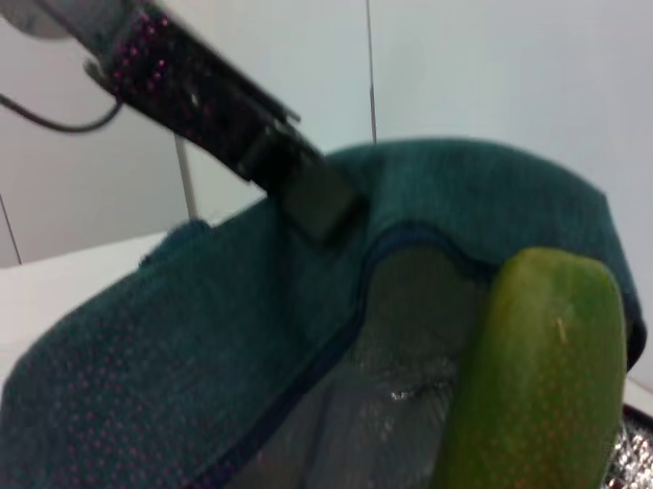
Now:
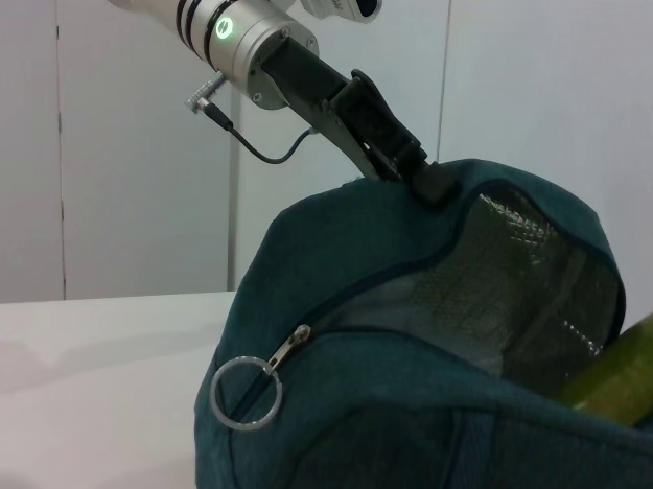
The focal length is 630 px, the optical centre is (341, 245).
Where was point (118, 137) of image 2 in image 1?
[23, 47]
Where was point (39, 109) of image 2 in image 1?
out of view
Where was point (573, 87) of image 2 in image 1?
out of view
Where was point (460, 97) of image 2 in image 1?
out of view
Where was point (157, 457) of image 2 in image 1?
out of view
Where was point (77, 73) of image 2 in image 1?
out of view
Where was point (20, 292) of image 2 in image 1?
out of view
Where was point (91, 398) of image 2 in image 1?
out of view
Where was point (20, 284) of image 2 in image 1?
out of view
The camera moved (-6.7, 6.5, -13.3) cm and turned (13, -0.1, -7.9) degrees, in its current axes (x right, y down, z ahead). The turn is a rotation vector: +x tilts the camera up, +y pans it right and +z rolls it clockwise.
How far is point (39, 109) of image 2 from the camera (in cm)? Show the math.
In image 1: out of view, so can't triangulate
Depth by eye ≈ 132.7 cm
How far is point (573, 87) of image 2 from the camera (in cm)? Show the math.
In image 1: out of view, so can't triangulate
Depth by eye ≈ 55.2 cm
